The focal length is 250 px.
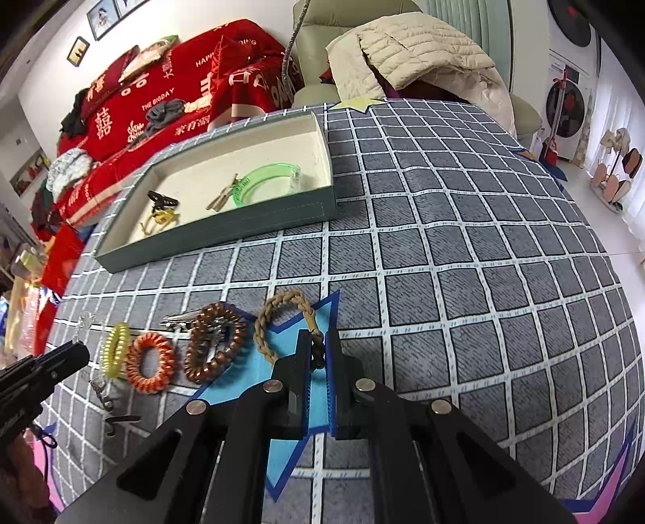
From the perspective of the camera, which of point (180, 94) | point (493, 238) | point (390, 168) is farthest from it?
point (180, 94)

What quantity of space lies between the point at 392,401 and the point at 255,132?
37.6 cm

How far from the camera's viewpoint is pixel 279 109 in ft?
2.66

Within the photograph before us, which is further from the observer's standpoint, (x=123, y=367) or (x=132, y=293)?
(x=132, y=293)

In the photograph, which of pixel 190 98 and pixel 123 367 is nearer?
pixel 123 367

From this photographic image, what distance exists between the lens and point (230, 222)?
0.20 metres

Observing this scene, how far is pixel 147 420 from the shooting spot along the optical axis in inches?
5.27

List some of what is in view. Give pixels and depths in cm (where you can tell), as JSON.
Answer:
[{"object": "green tray", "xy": [226, 229], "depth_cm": 20.6}, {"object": "green bangle", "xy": [263, 177]}]

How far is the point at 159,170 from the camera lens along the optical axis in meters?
0.34

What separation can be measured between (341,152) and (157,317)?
27.1cm

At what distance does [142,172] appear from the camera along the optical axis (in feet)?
1.35

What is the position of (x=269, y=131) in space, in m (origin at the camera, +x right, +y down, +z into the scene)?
(-0.068, -0.215, 0.321)

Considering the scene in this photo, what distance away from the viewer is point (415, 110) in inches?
13.51

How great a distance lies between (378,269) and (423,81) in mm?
665

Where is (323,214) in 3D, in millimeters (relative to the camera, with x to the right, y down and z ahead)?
(7, -51, 203)

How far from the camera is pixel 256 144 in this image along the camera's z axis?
33.5 cm

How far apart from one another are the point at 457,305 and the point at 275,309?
0.13 m

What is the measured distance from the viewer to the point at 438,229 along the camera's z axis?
7.27 inches
